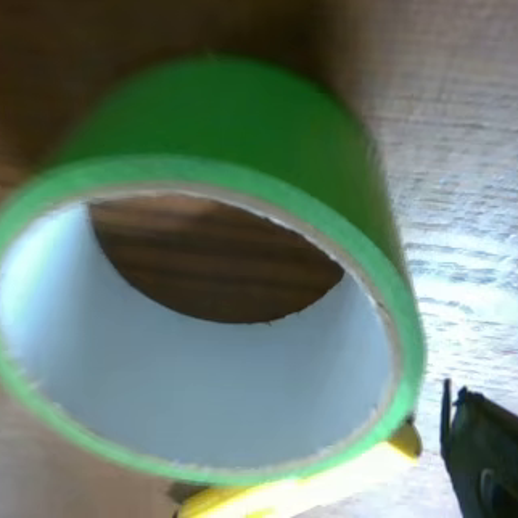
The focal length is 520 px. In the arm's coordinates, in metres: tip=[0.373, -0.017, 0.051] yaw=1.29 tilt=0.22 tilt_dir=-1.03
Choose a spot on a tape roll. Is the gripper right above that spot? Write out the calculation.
Tape roll: at (205, 402)
Spot straight below the gripper: (236, 234)
Offset right in the picture ~ -0.004 m
Offset up in the picture ~ -0.033 m
Picture right, in the arm's axes = (cos(yaw), sin(yaw)) = (cos(1.29), sin(1.29)) = (0.277, 0.961)
Picture up, in the arm's axes = (-sin(yaw), cos(yaw)) = (-0.961, 0.277)
Move = offset right * picture right + offset up * picture up = -0.004 * (0.277, 0.961) + (-0.033) * (-0.961, 0.277) = (0.031, -0.013) m
Goal = tip + move = (0.373, -0.017) + (0.031, -0.013) = (0.404, -0.030) m
Distance to move = sqrt(0.031**2 + (-0.013)**2) = 0.034 m
Lined up (within 0.02 m)? 0.034 >= 0.02, so no
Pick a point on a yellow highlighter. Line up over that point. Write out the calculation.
Yellow highlighter: at (391, 454)
Spot straight below the gripper: (236, 234)
Offset right in the picture ~ 0.054 m
Offset up in the picture ~ -0.069 m
Picture right, in the arm's axes = (cos(yaw), sin(yaw)) = (cos(1.29), sin(1.29)) = (0.277, 0.961)
Picture up, in the arm's axes = (-sin(yaw), cos(yaw)) = (-0.961, 0.277)
Move = offset right * picture right + offset up * picture up = 0.054 * (0.277, 0.961) + (-0.069) * (-0.961, 0.277) = (0.081, 0.033) m
Goal = tip + move = (0.373, -0.017) + (0.081, 0.033) = (0.454, 0.016) m
Distance to move = sqrt(0.081**2 + 0.033**2) = 0.087 m
Lined up before the move (within 0.02 m)? 0.087 >= 0.02, so no
